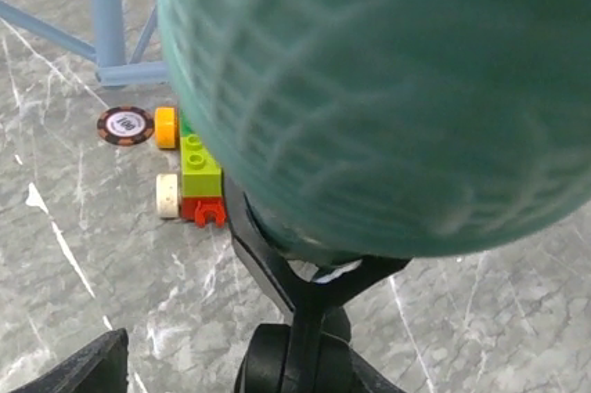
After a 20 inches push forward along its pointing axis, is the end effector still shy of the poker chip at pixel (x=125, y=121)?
No
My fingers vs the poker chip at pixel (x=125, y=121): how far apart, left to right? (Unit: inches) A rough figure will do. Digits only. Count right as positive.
-3
